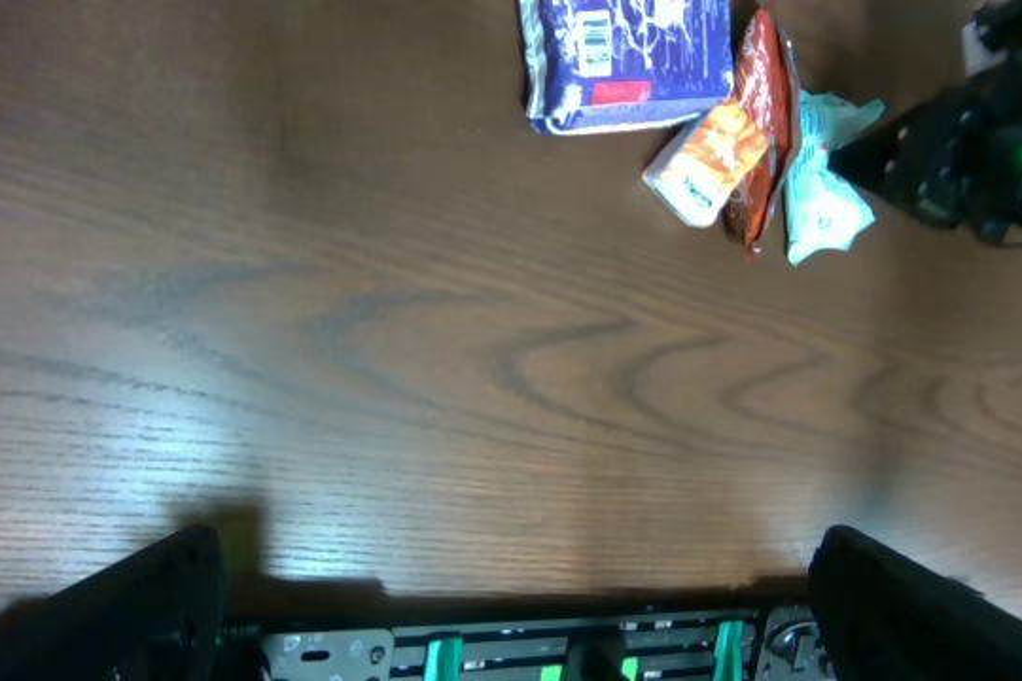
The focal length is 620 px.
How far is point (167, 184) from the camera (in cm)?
31.0
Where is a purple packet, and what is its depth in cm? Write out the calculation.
Location: (631, 63)
Opposite edges: (528, 67), (733, 67)
Apparent size = 733 - 528 = 205 px
Physical size ≈ 12.5 cm
Distance from the camera = focal length × physical size / apparent size = 620 × 12.5 / 205 = 37.8 cm
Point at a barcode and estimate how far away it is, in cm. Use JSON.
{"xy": [593, 67], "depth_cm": 34.0}
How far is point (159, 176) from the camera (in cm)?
30.9
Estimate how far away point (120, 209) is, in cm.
30.3
